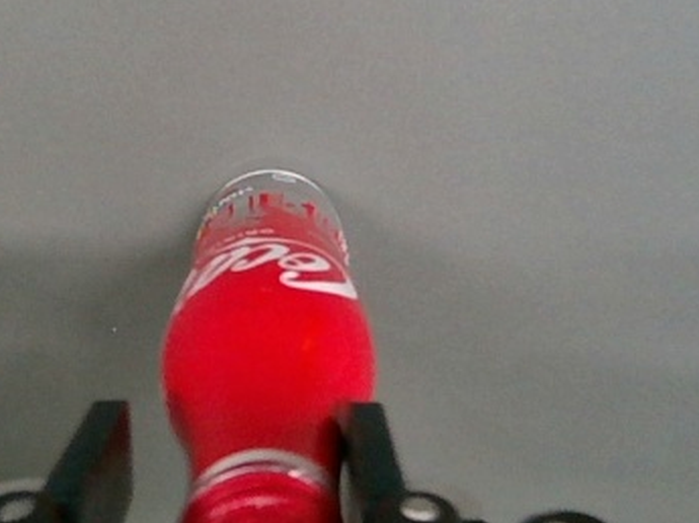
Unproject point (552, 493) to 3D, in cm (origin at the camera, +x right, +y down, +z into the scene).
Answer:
(8.4, 9.6, 34.8)

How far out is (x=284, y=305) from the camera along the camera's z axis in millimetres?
169

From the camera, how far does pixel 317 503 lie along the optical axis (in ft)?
0.418

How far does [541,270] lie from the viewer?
31.5 centimetres

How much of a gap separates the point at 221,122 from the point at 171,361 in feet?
0.433

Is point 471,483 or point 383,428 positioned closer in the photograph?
point 383,428

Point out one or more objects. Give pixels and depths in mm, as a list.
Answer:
- coke bottle [268, 359]: 155 mm

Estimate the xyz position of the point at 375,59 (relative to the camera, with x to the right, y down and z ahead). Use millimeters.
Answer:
(9, -73, 279)

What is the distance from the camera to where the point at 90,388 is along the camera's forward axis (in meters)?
0.303

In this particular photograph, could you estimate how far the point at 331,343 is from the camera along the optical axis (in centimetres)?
16.5

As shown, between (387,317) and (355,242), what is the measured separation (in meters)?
0.034

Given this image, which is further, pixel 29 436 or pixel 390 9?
pixel 29 436

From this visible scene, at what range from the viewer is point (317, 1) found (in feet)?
0.882

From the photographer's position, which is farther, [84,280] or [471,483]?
[471,483]

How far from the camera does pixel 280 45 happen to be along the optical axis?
0.892 ft

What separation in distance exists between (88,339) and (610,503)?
229 millimetres

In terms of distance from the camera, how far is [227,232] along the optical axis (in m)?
0.215

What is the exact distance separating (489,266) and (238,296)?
161 millimetres
